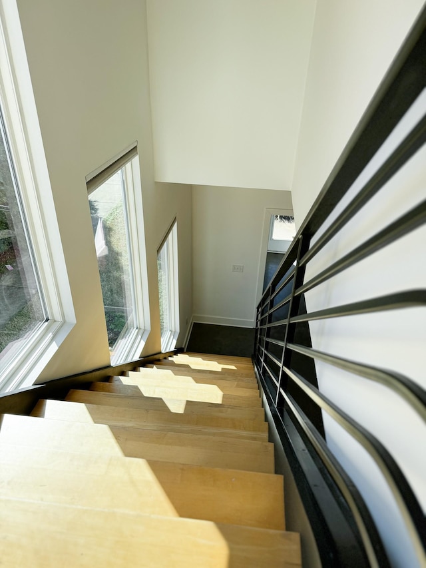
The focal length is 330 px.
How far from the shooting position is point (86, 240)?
1.81m

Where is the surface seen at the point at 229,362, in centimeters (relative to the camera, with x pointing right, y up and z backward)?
(21, -95, -403)

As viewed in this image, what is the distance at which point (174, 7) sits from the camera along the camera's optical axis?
2621mm

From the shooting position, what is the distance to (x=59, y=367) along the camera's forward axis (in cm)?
170

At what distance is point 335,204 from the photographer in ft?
2.93

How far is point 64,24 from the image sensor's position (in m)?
1.40

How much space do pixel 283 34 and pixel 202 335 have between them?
4370 millimetres

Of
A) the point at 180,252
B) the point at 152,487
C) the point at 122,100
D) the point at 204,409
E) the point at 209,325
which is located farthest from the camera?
the point at 209,325

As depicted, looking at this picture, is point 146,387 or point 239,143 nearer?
point 146,387

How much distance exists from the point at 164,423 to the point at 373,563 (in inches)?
45.7

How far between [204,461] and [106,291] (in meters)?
1.56

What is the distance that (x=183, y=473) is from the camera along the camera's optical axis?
3.23 feet

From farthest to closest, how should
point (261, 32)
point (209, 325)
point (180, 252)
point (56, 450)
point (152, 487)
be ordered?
point (209, 325) > point (180, 252) > point (261, 32) > point (56, 450) > point (152, 487)

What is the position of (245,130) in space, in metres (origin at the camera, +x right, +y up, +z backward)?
(0.29, 1.37, -2.97)

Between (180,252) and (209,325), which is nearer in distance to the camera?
(180,252)

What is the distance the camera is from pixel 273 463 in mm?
1123

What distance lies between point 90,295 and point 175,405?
0.78m

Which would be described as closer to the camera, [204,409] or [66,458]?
[66,458]

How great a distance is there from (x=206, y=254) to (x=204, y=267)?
0.82 ft

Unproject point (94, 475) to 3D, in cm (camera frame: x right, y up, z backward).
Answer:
(-35, -57, -99)

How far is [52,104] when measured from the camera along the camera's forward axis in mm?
1365

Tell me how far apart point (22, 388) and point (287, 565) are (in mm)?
1284

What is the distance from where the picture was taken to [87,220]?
5.89ft
